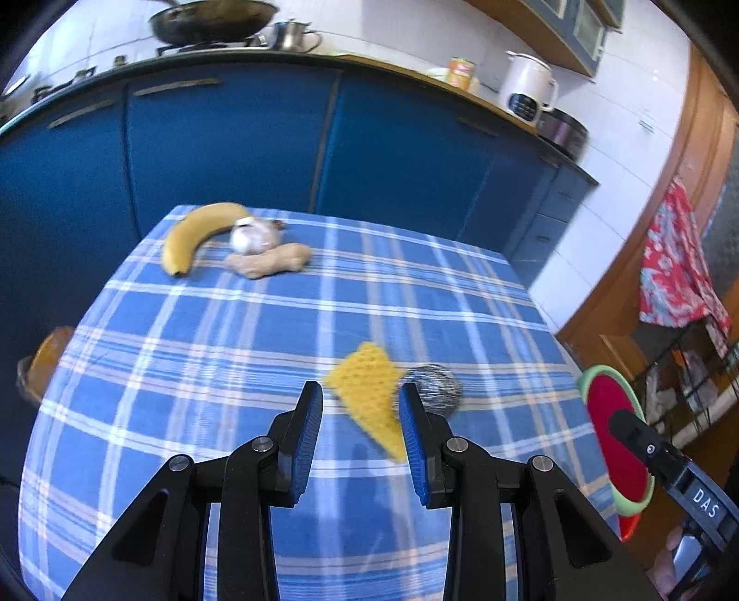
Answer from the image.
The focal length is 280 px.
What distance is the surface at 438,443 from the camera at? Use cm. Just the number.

8.0

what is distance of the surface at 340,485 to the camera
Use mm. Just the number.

160

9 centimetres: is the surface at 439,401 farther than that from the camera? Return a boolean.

True

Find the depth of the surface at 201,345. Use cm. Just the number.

20.5

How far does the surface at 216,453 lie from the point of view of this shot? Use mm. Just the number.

152

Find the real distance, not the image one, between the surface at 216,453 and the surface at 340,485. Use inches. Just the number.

3.3

